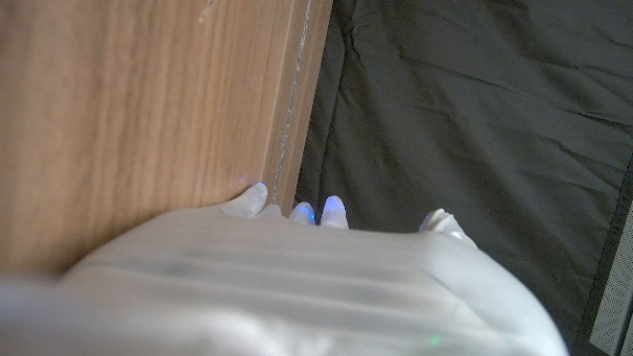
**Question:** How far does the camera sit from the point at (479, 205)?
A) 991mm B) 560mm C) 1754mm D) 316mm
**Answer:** B) 560mm

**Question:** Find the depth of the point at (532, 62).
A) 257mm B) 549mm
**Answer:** B) 549mm

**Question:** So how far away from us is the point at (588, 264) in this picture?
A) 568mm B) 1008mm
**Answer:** A) 568mm

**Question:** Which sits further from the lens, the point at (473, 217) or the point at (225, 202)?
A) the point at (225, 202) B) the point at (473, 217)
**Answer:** B) the point at (473, 217)

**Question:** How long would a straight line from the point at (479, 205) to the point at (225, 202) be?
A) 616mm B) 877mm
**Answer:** A) 616mm

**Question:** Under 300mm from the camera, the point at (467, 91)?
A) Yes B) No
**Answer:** B) No

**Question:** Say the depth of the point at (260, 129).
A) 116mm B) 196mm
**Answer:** B) 196mm

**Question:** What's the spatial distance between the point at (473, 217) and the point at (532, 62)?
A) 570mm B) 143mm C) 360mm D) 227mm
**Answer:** C) 360mm

